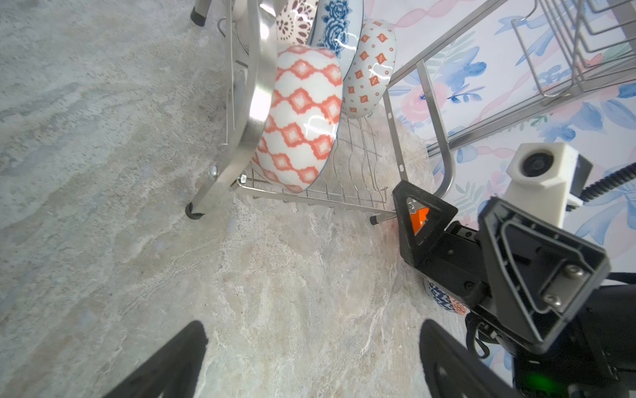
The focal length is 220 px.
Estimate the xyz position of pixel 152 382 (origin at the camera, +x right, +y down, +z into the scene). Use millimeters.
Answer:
(-46, 48, 64)

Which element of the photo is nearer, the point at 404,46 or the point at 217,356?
the point at 217,356

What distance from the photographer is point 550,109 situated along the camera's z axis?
60.6cm

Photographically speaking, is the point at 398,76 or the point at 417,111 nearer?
the point at 398,76

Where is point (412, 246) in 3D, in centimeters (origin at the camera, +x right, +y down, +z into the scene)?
(9.3, 3.8, 20.8)

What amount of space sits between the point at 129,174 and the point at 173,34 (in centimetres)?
16.1

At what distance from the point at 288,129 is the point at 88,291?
0.171 meters

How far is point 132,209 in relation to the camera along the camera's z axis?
0.180 m

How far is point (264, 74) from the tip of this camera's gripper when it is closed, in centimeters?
11.6

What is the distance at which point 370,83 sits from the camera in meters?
0.274

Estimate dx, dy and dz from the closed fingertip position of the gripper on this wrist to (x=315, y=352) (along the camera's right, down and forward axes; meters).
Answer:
(0.003, 0.114, 0.166)

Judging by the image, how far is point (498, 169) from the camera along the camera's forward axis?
2.224 feet

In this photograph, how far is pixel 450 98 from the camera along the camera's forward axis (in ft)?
2.012

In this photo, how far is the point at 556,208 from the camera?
0.156 meters

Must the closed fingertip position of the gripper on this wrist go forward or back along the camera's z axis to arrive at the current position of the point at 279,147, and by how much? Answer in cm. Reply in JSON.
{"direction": "forward", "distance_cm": 5.8}

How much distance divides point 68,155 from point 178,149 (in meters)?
0.074

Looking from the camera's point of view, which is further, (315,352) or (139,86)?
(315,352)

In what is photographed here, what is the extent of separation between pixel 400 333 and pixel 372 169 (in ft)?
0.952

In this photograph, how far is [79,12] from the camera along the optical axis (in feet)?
0.623

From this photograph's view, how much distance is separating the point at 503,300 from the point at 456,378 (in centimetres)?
8.4

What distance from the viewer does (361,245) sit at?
37.7cm

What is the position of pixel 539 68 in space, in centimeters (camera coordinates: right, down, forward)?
(54.8, -30.5, 53.9)

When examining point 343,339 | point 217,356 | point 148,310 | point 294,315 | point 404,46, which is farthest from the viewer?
point 404,46

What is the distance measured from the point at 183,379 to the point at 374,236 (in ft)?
1.201

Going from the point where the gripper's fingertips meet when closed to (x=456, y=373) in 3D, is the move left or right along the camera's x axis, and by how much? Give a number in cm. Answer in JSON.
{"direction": "right", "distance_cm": 4.6}

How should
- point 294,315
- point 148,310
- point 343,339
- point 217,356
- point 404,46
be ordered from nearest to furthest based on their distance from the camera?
point 148,310
point 217,356
point 294,315
point 343,339
point 404,46

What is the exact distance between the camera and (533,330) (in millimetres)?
121
